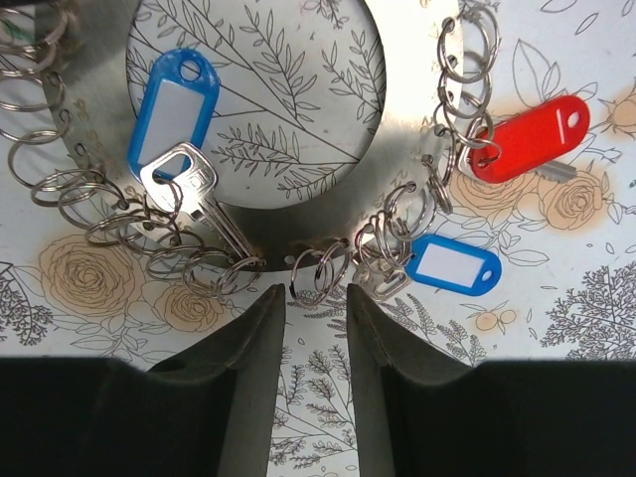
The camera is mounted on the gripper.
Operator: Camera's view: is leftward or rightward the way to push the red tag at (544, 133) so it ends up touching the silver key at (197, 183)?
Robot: leftward
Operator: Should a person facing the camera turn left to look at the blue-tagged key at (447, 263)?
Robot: yes
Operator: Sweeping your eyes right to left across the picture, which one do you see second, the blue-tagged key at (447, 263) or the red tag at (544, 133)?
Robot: the blue-tagged key
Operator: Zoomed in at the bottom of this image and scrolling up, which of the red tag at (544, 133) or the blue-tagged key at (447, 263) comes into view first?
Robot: the blue-tagged key
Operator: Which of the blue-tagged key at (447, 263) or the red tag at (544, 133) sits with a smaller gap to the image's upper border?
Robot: the red tag
